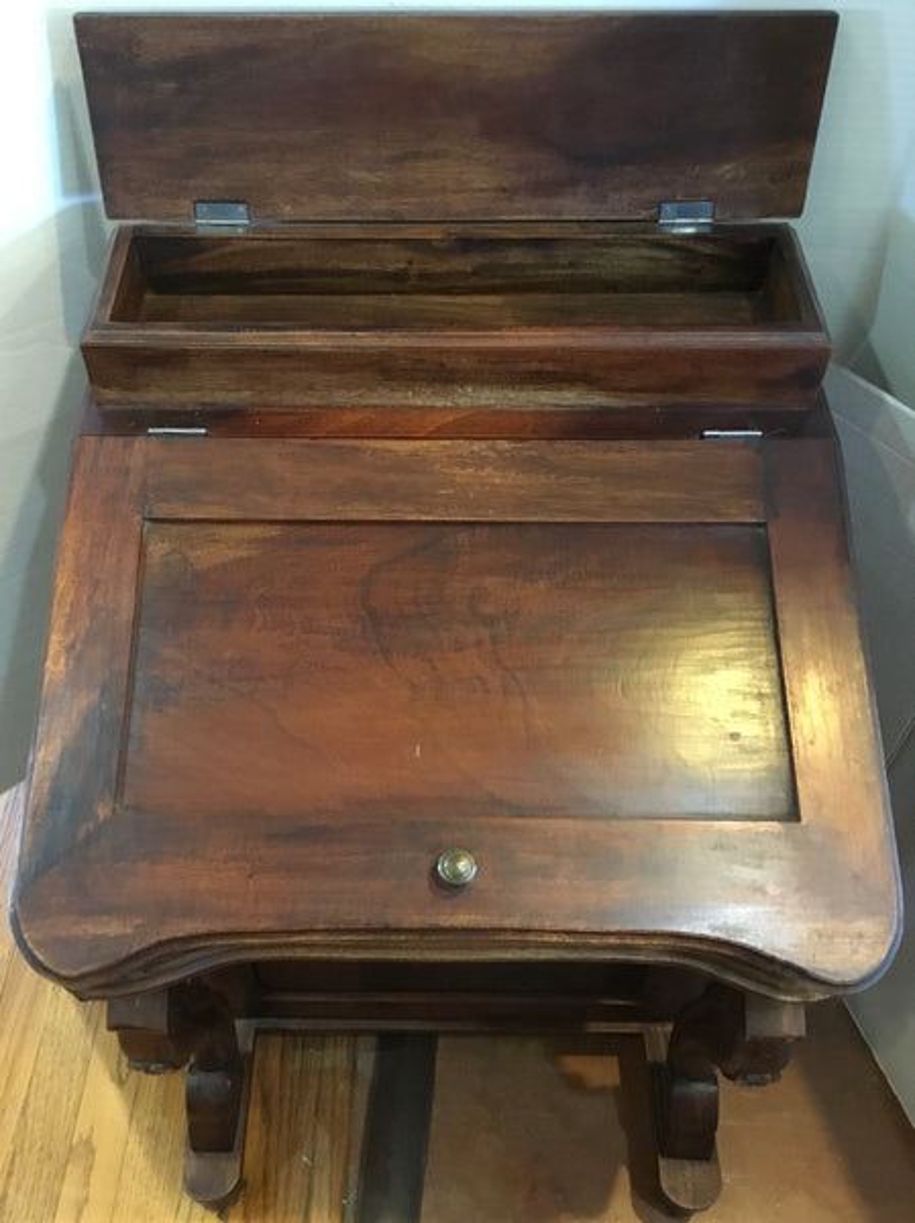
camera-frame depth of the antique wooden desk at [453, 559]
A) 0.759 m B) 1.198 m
B)

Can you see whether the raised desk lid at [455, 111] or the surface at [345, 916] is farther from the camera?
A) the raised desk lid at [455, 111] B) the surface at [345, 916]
A)

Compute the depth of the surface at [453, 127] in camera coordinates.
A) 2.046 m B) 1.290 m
B)

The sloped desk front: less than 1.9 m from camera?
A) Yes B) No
A)

